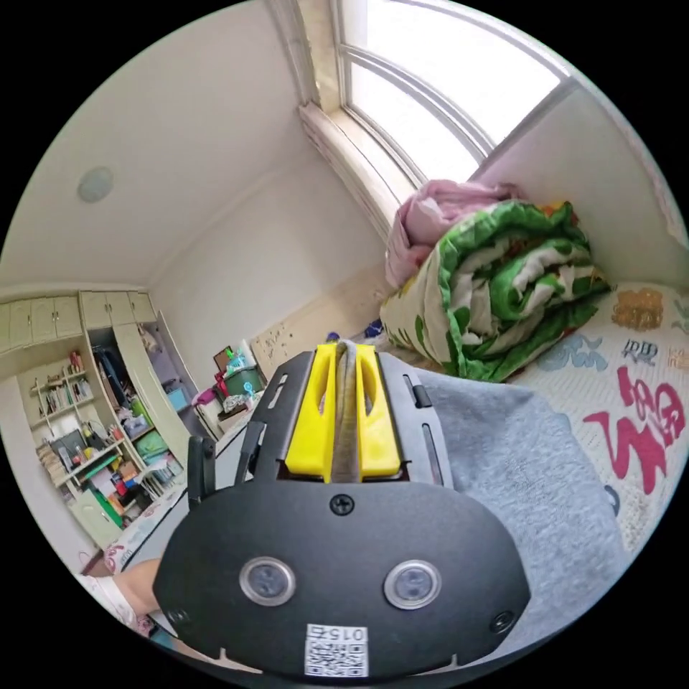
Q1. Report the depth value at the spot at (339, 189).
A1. 233.6 cm

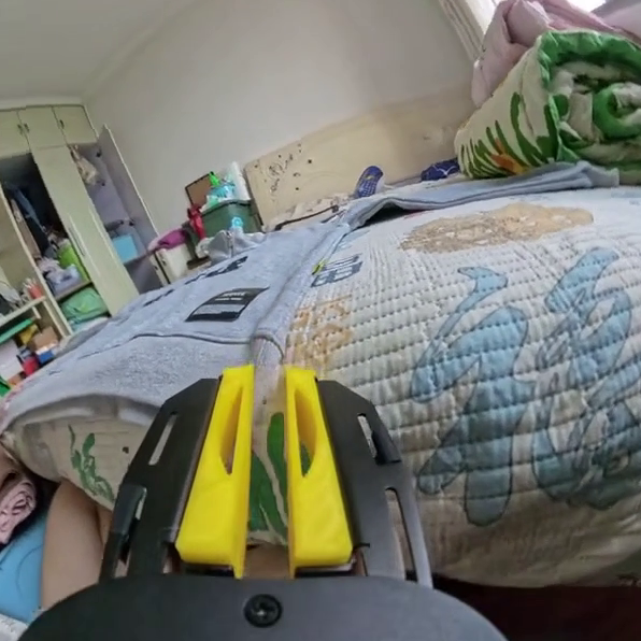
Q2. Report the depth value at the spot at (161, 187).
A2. 296.1 cm

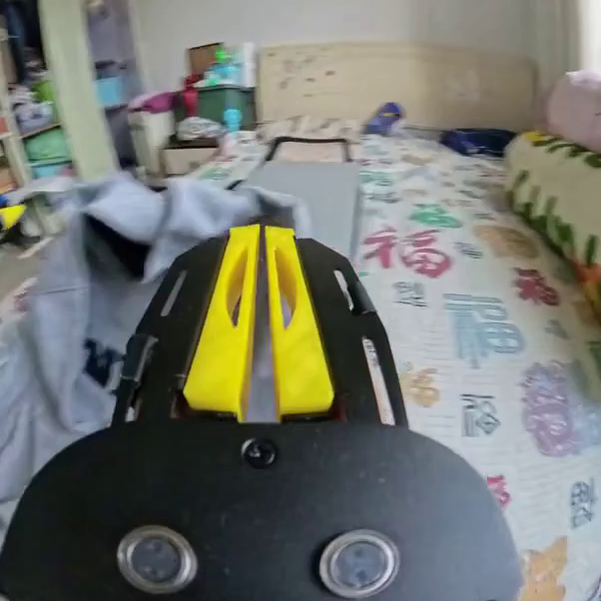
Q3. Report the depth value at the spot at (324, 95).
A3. 179.6 cm

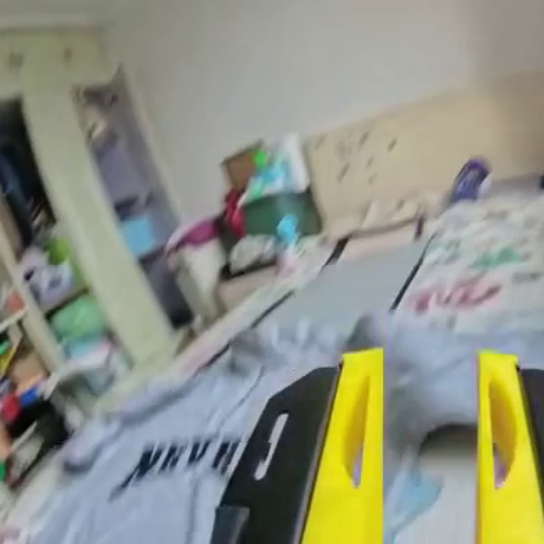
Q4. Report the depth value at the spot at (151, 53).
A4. 328.2 cm

